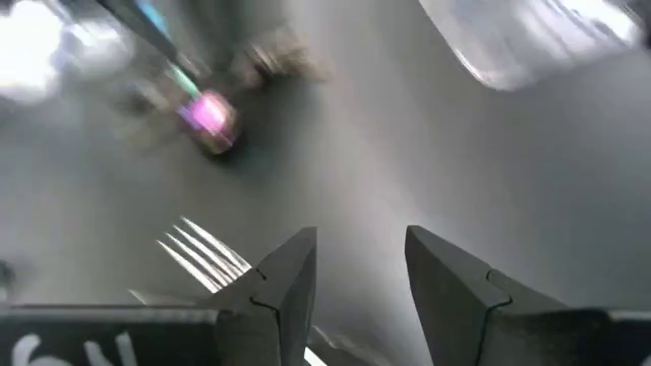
To aim at the tines located at (204, 255), where should the TCP go, across and up or down, in meters? Left by 0.097 meters, down by 0.070 meters
Forward distance along the approach axis, fingertips to the tines located at (204, 255), in meters? Around 0.098 meters
